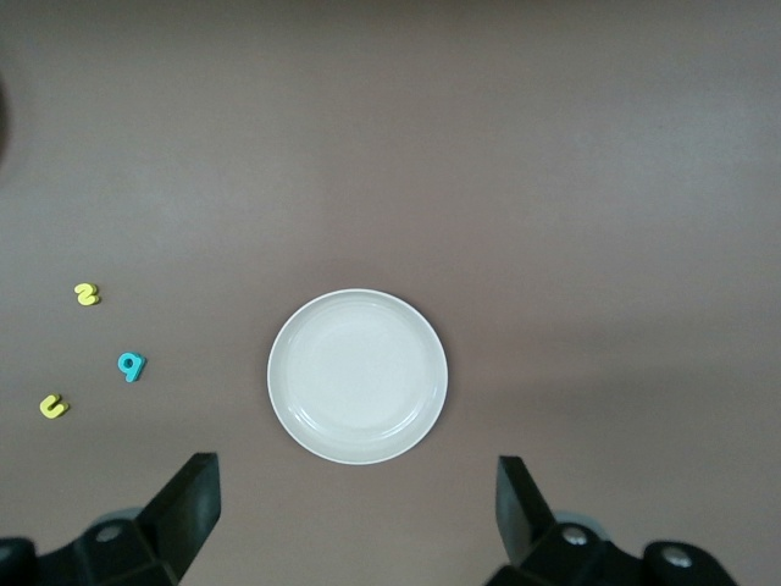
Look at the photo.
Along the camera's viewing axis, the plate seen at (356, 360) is 53.8 cm out.
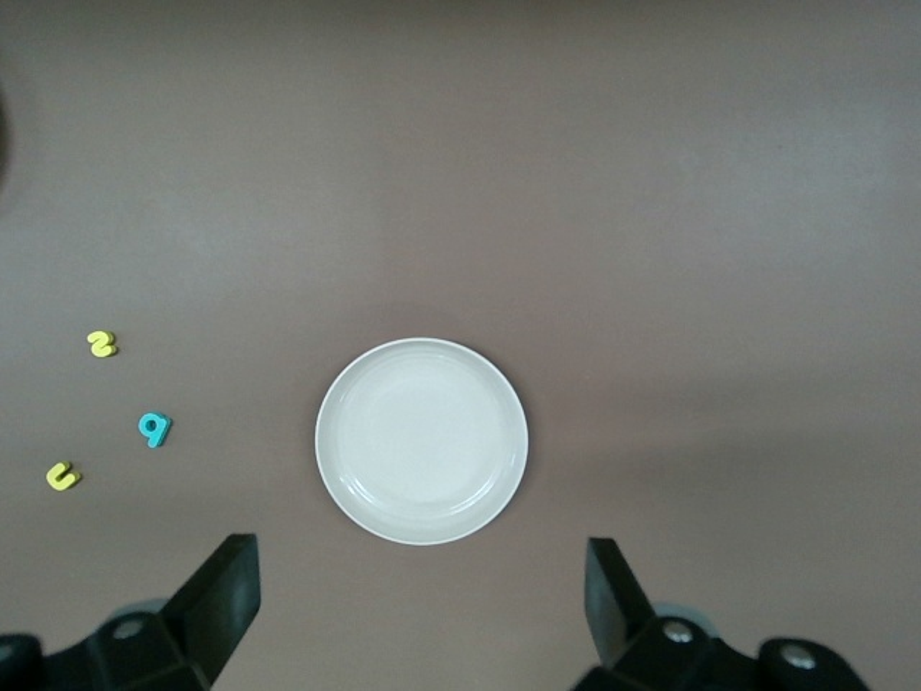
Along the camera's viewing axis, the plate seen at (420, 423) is 53.7 cm out.
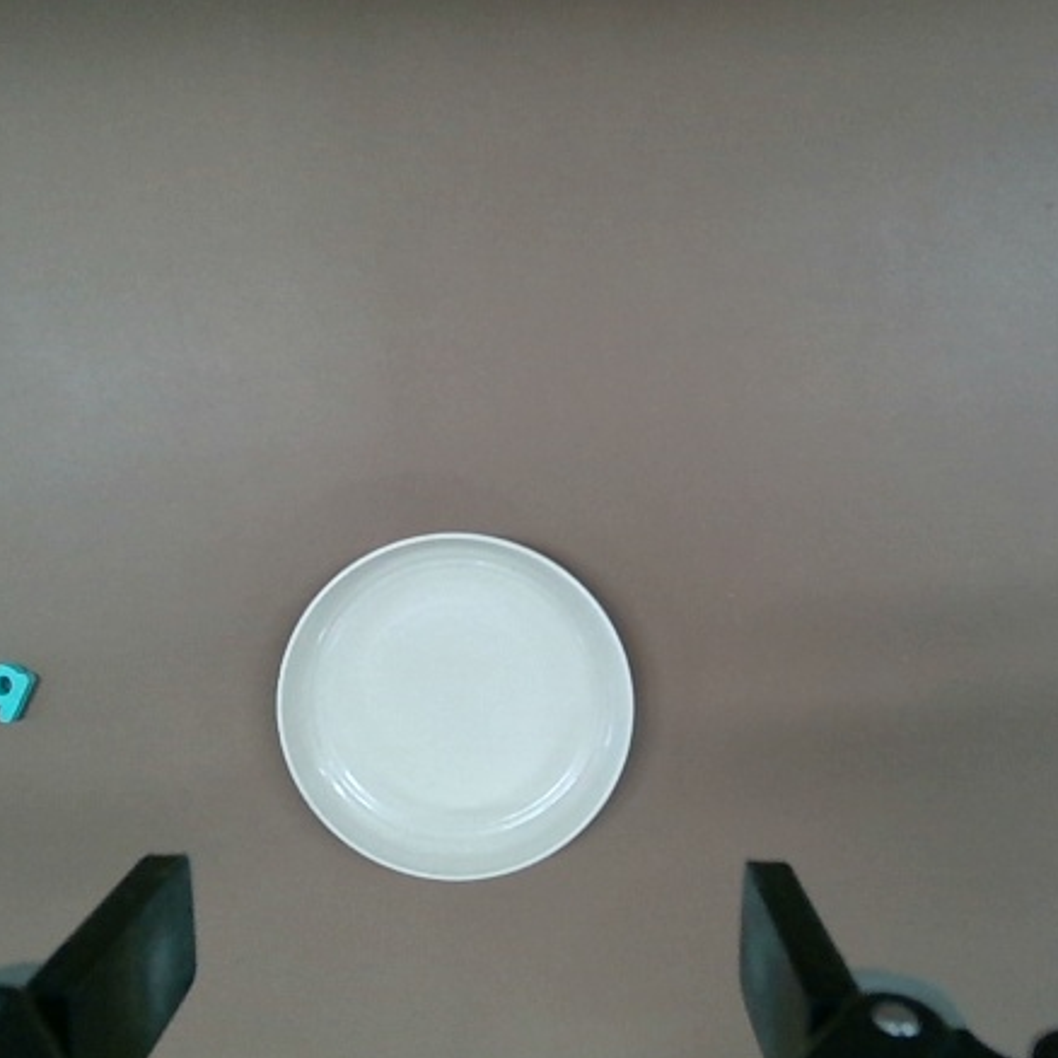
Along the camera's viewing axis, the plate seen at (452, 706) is 54.0 cm out.
